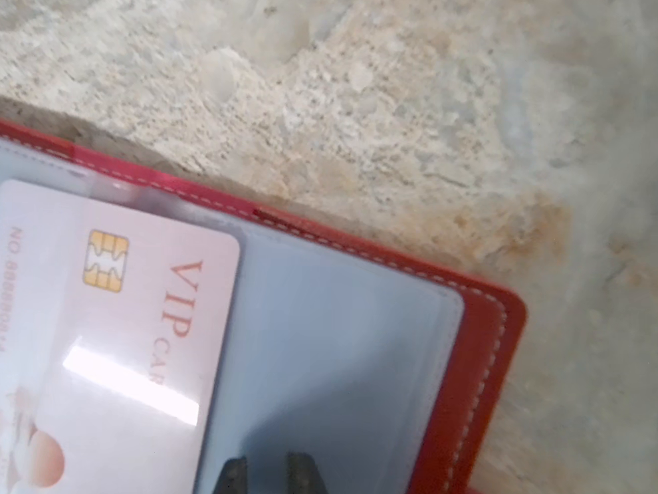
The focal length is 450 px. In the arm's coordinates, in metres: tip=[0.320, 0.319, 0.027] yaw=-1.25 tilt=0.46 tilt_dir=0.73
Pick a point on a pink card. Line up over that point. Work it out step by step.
Pink card: pixel (134, 350)
Going straight down, the gripper lands at: (267, 465)
Error right in the picture ≈ -0.031 m
Error up in the picture ≈ 0.023 m
Picture right, in the arm's axes = (cos(yaw), sin(yaw)) = (cos(-1.25), sin(-1.25)) = (0.315, -0.949)
Picture up, in the arm's axes = (-sin(yaw), cos(yaw)) = (0.949, 0.315)
Move = error right · picture right + error up · picture up = -0.031 · (0.315, -0.949) + 0.023 · (0.949, 0.315) = (0.012, 0.037) m
Goal = tip + move = (0.320, 0.319) + (0.012, 0.037) = (0.332, 0.356) m
Length of the move = √(0.012² + 0.037²) = 0.039 m
Lined up to begin with (within 0.02 m)? 0.039 ≥ 0.02, so no
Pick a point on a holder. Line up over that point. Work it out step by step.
Holder: pixel (482, 371)
Going straight down, the gripper lands at: (267, 465)
Error right in the picture ≈ 0.045 m
Error up in the picture ≈ 0.022 m
Picture right, in the arm's axes = (cos(yaw), sin(yaw)) = (cos(-1.25), sin(-1.25)) = (0.315, -0.949)
Picture up, in the arm's axes = (-sin(yaw), cos(yaw)) = (0.949, 0.315)
Move = error right · picture right + error up · picture up = 0.045 · (0.315, -0.949) + 0.022 · (0.949, 0.315) = (0.035, -0.036) m
Goal = tip + move = (0.320, 0.319) + (0.035, -0.036) = (0.355, 0.283) m
Length of the move = √(0.035² + (-0.036)²) = 0.050 m
Lined up to begin with (within 0.02 m)? 0.050 ≥ 0.02, so no
